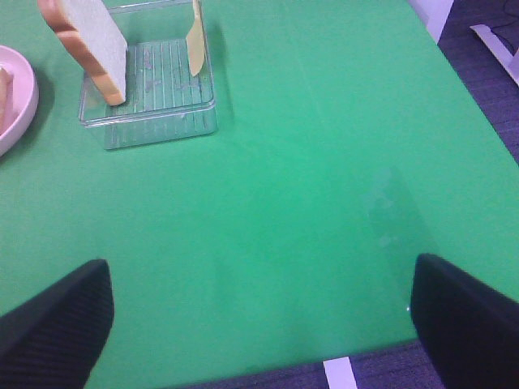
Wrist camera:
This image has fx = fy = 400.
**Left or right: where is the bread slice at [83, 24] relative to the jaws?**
left

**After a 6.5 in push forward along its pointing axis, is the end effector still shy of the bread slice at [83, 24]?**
yes

